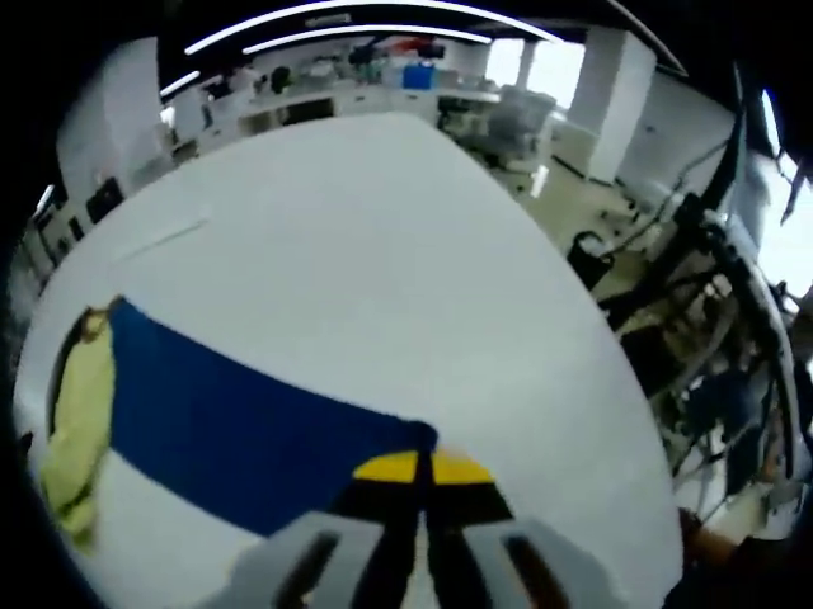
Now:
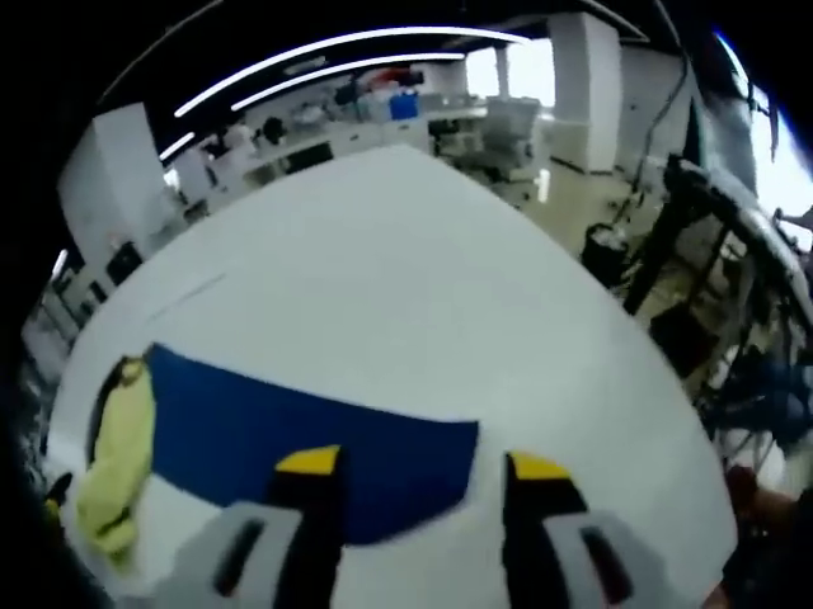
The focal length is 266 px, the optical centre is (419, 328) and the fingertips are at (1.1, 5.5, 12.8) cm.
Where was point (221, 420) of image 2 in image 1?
[178, 395]
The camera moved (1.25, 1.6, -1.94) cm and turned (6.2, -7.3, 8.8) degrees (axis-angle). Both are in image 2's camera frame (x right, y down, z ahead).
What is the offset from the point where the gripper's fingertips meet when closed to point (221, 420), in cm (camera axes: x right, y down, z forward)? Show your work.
In image 1: (178, 395)
Lens distortion: too large to triangulate
Estimated depth ≈ 17.7 cm
Right of the camera ≈ -17.4 cm
Down from the camera ≈ 8.1 cm
From the fingertips = (right, down, depth) - fingertips = (-17.4, 8.1, 17.7) - (1.1, 5.5, 12.8) = (-18.5, 2.6, 4.9) cm
Between the fingers? no
